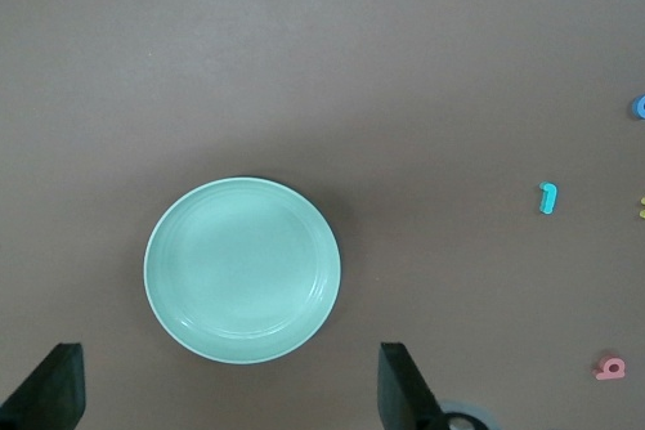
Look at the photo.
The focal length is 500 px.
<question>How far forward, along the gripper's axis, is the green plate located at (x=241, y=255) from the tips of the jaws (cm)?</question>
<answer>35.4 cm</answer>
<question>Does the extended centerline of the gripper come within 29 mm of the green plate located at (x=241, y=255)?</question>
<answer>nope</answer>
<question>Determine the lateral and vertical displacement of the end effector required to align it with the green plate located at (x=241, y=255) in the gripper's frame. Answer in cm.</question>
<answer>left 1.4 cm and down 6.3 cm</answer>
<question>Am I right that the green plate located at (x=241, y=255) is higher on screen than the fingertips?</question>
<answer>yep</answer>
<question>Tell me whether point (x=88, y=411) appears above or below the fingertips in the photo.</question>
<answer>below</answer>
